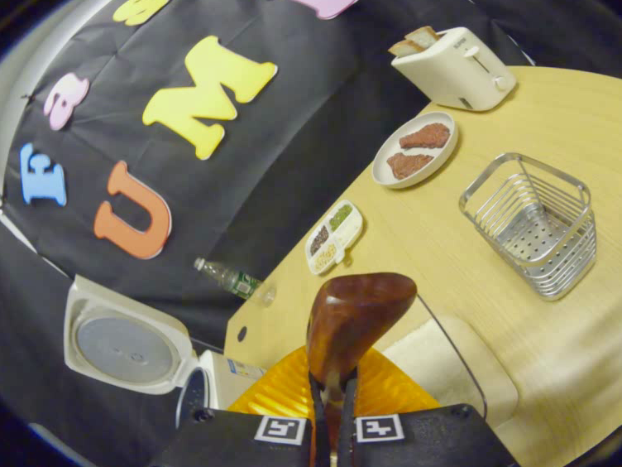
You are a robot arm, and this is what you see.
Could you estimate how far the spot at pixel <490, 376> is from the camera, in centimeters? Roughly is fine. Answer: 16 cm
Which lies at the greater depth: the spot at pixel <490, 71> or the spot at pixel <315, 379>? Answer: the spot at pixel <490, 71>
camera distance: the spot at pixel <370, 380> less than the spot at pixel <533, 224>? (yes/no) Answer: yes
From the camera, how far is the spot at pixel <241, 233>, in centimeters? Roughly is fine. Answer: 81 cm
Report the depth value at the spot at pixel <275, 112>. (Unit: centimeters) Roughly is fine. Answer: 66 cm
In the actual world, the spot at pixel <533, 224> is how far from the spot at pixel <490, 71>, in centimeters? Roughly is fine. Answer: 30 cm
